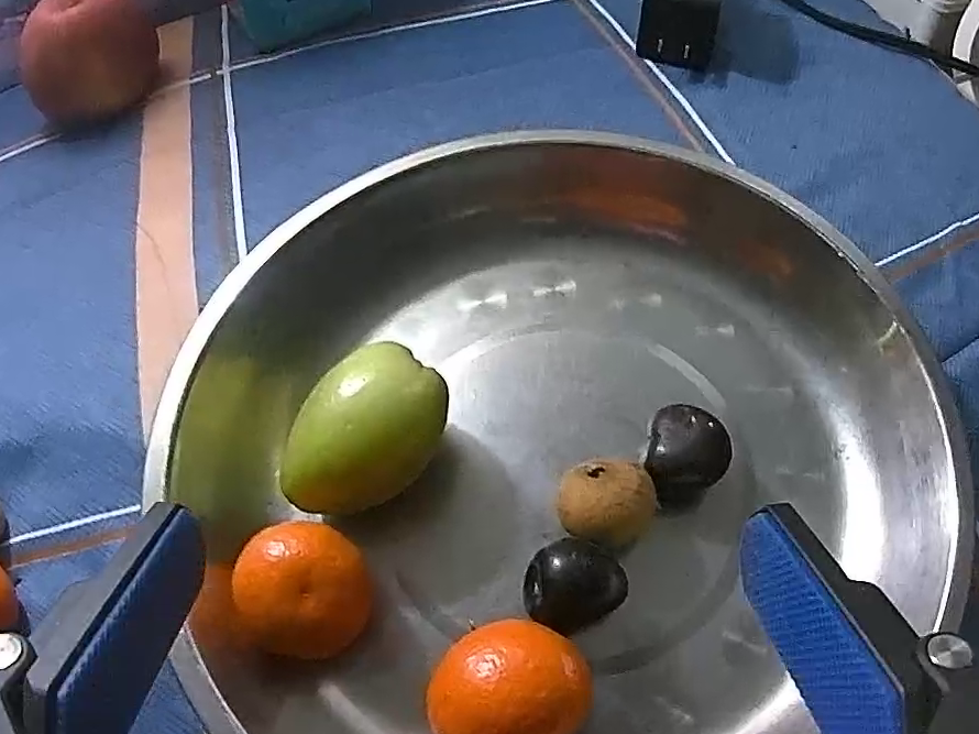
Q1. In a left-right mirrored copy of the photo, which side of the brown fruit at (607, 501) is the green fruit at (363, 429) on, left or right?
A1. Right

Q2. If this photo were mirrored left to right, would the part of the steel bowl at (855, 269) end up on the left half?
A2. Yes

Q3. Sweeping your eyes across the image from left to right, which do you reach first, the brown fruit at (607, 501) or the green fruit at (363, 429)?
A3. The green fruit

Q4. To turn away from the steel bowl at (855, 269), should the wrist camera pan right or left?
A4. Left

